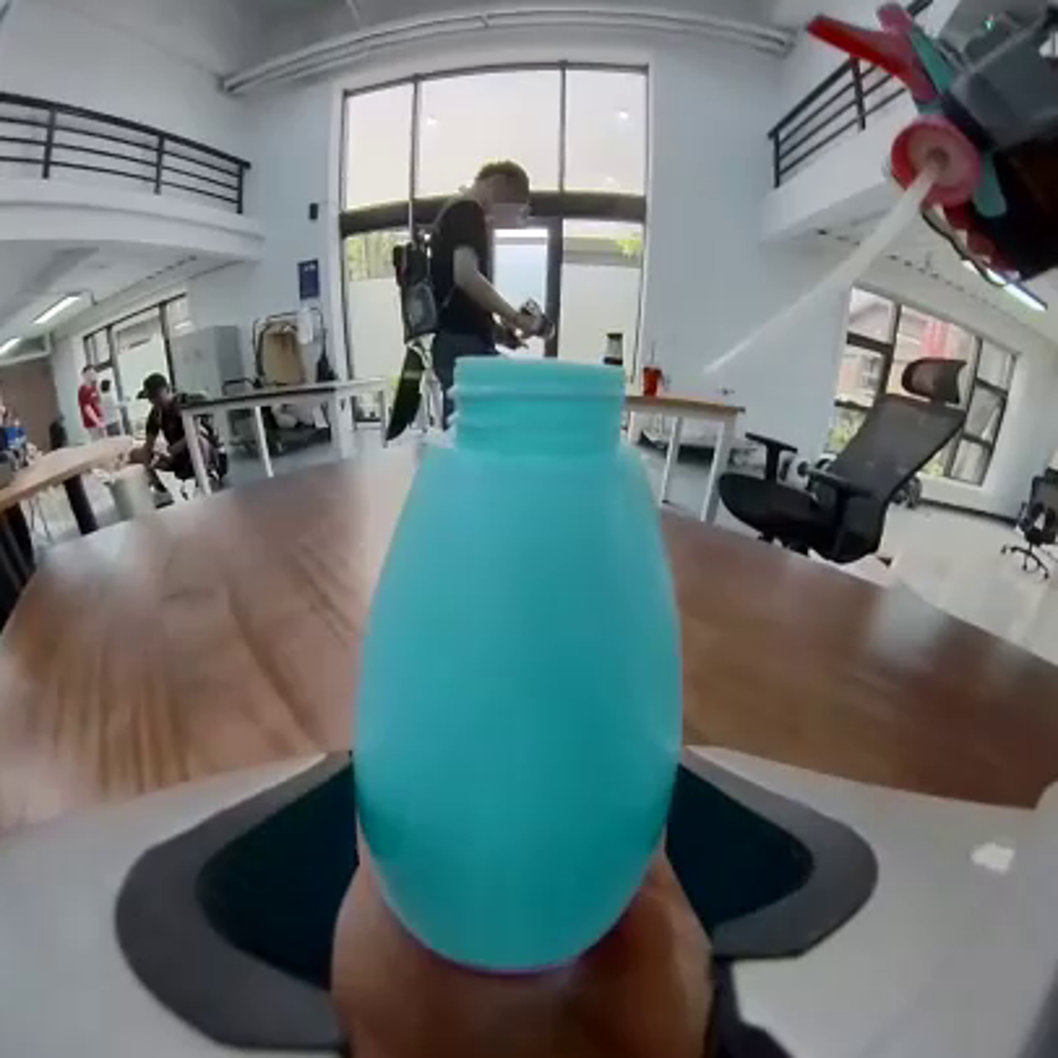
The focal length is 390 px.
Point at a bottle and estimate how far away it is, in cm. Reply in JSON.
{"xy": [519, 723], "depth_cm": 5.7}
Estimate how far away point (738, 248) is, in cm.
295.7
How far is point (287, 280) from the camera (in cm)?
361.5
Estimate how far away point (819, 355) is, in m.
3.234
